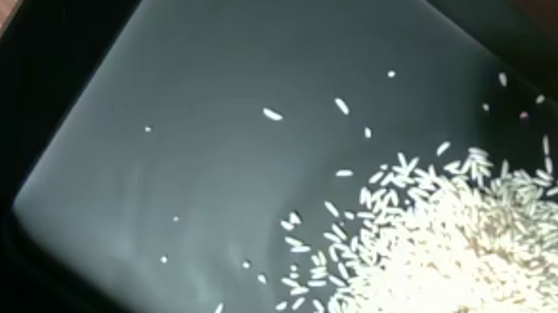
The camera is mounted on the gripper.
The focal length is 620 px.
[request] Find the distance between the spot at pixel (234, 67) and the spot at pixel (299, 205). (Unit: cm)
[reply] 5.3 cm
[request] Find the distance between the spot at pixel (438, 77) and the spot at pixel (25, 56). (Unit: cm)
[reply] 13.2 cm
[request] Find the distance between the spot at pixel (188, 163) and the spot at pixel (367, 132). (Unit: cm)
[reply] 6.6 cm
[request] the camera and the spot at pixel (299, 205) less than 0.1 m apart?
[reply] nope
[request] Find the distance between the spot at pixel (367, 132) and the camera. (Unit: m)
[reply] 0.220 m
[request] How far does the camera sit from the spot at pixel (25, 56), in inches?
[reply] 8.7 in
